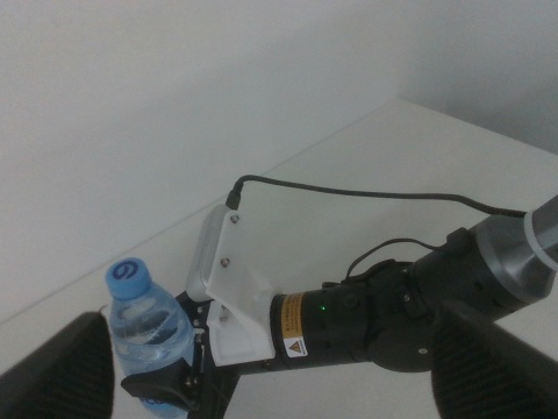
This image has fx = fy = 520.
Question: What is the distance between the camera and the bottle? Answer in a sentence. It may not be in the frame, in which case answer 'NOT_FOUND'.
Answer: The z-distance from the camera to the bottle is 38.6 cm.

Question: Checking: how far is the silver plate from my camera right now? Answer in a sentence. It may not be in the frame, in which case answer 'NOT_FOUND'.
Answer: NOT_FOUND

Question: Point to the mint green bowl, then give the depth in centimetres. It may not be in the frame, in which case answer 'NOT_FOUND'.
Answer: NOT_FOUND

